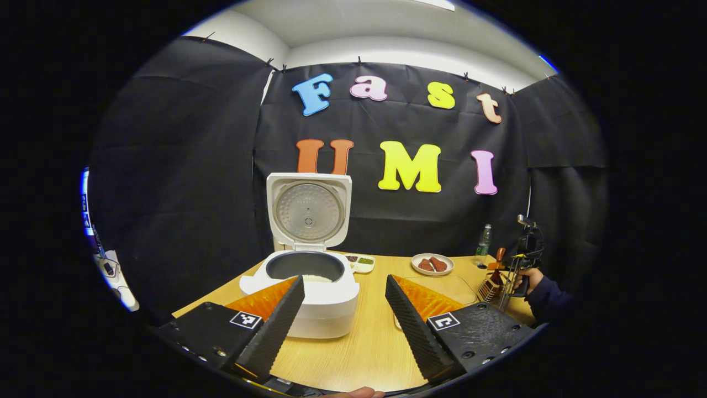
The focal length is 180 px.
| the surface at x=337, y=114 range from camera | 95.0 centimetres |
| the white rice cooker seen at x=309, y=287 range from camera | 25.7 centimetres |
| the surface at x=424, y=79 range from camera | 85.2 centimetres |
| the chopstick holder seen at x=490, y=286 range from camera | 39.5 centimetres |
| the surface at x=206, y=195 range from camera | 65.1 centimetres |
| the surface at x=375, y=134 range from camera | 93.4 centimetres |
